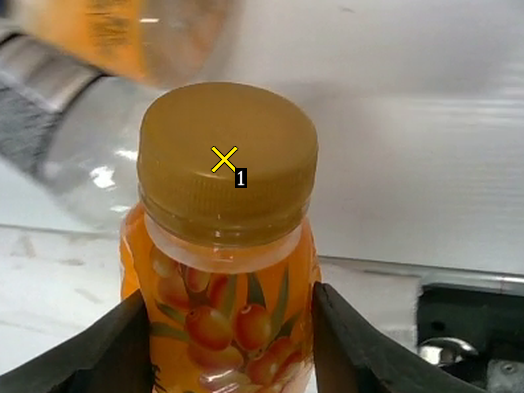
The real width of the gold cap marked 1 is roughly 3.7cm.
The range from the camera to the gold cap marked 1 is 10.5cm.
